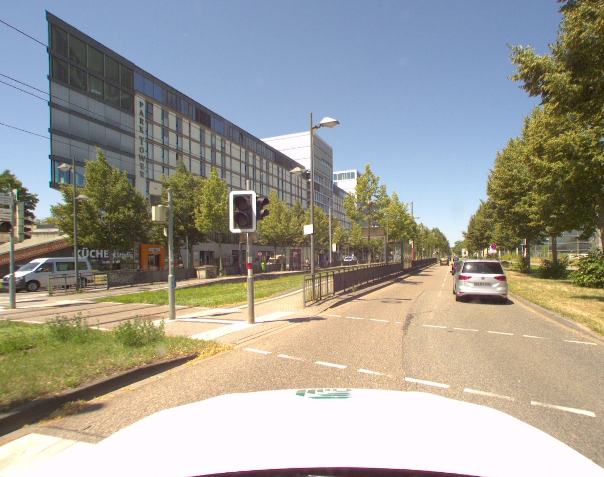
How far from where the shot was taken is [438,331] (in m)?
7.44

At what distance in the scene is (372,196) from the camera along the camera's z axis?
21275 millimetres

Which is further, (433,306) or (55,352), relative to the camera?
(433,306)

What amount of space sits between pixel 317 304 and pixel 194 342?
639cm

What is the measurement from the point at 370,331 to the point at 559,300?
333 inches

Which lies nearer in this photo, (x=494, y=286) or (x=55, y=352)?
(x=55, y=352)

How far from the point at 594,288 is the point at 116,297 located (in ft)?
74.3

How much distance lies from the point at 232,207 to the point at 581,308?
21.5 metres

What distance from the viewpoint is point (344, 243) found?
173ft

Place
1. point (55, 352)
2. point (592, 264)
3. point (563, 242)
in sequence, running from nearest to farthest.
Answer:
point (55, 352) < point (592, 264) < point (563, 242)

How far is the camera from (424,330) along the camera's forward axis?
301 inches

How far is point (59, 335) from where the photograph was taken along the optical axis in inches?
284

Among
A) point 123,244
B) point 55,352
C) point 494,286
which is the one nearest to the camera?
point 55,352

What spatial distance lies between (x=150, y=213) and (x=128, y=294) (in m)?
19.4

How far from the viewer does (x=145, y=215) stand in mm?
34058

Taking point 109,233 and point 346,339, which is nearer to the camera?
point 346,339

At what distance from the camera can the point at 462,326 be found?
7.93 m

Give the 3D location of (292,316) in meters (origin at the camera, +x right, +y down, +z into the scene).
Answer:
(-0.27, 2.15, 9.49)

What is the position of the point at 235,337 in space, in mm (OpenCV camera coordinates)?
(-1266, 1893, 6585)

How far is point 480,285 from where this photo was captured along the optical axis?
1143 centimetres

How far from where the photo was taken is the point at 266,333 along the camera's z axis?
24.0 feet

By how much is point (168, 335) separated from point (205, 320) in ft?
9.78

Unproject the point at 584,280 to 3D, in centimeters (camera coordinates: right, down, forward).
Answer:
(1513, 221, 1757)
